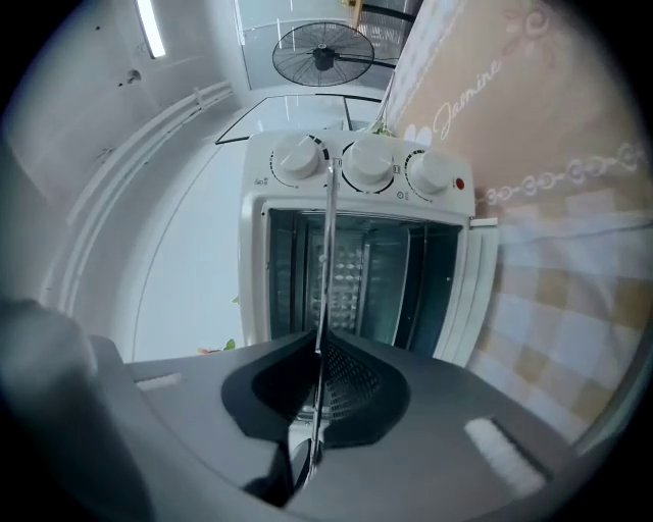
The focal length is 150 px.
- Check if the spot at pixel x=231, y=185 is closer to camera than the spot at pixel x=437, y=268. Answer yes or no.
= No
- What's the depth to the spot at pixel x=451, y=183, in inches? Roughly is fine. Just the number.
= 5
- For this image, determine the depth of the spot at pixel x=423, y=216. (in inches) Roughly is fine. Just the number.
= 5
